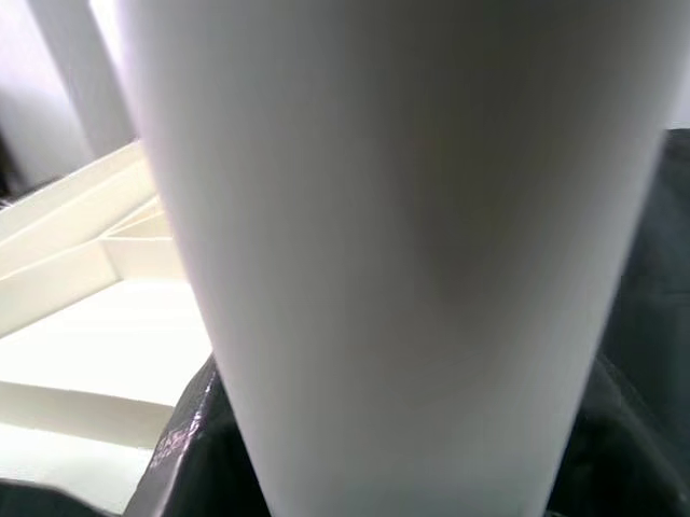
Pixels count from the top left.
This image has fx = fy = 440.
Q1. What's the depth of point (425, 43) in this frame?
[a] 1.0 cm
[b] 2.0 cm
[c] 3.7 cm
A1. [c]

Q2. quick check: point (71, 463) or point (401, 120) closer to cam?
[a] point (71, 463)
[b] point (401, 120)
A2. [b]

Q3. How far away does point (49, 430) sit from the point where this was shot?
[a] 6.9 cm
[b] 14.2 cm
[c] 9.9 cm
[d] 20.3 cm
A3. [d]

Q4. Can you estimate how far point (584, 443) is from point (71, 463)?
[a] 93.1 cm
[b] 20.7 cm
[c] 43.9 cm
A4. [b]

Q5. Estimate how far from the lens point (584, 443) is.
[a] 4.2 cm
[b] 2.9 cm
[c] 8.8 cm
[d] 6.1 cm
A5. [d]

